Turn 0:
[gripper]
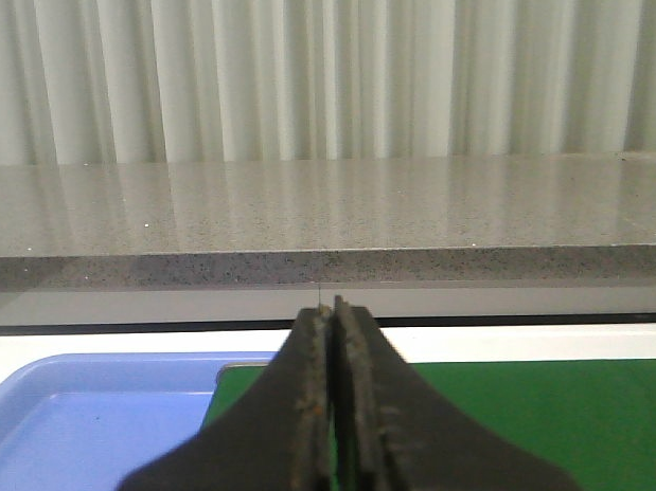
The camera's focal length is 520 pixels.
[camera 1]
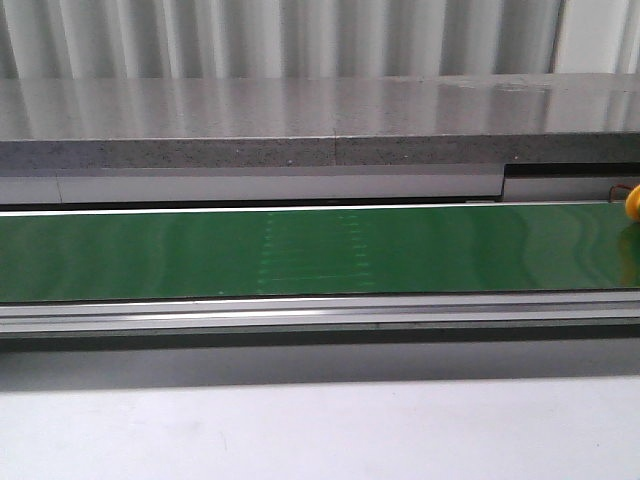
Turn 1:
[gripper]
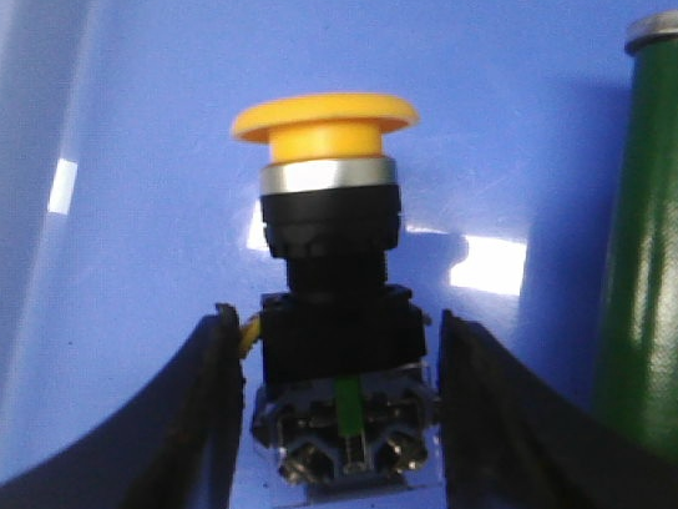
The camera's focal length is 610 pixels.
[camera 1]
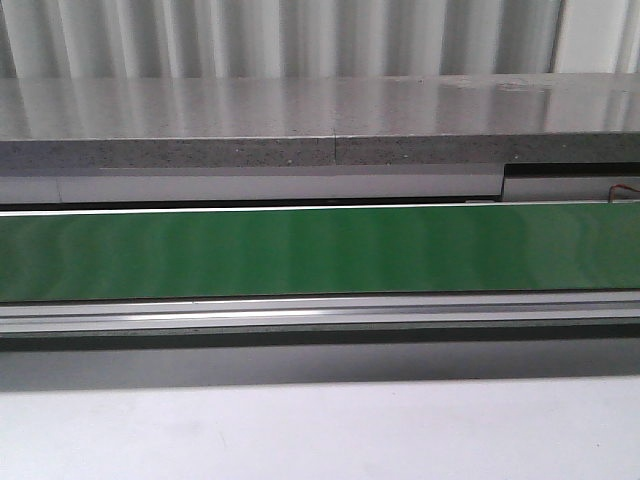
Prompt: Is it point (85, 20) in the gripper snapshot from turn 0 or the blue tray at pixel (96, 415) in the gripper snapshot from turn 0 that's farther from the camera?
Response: point (85, 20) in the gripper snapshot from turn 0

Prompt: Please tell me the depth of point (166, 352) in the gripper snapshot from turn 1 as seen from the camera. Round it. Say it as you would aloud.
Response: twenty-two centimetres

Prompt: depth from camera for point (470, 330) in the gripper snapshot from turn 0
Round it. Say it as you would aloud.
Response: fifty-nine centimetres

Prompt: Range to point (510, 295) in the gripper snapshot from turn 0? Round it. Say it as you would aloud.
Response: sixty centimetres

